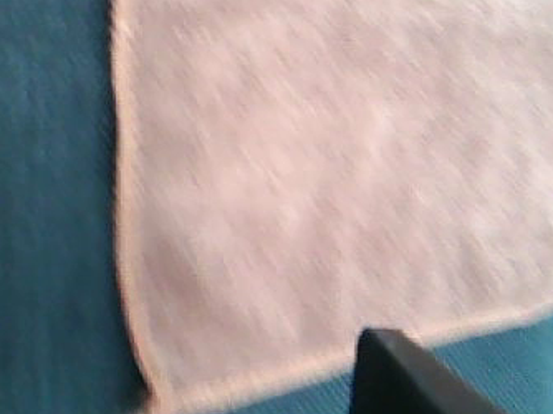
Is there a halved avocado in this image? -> No
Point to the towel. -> x=386, y=62
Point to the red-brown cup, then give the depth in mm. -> I don't see the red-brown cup anywhere in the frame.
